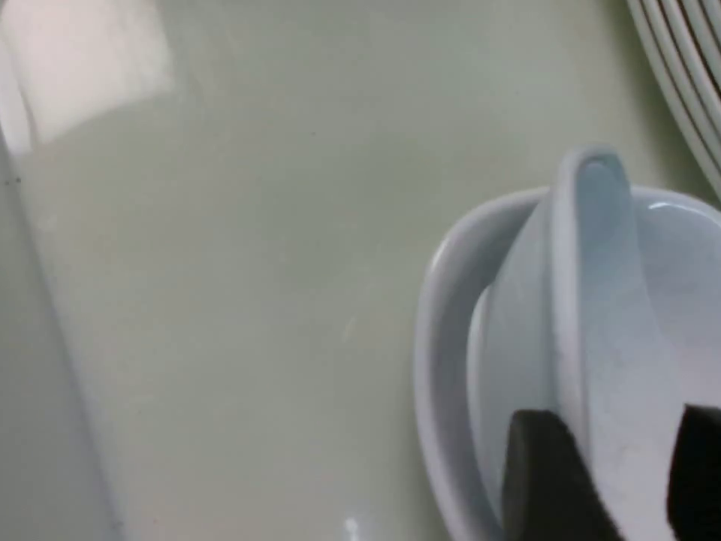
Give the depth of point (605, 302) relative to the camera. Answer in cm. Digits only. 21.8
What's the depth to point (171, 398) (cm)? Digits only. 19.0
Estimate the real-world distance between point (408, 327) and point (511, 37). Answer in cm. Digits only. 11.0
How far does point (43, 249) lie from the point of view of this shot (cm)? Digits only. 18.8
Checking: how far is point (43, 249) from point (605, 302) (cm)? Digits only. 16.9
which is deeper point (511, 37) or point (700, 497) point (511, 37)
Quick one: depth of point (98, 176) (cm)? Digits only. 19.5
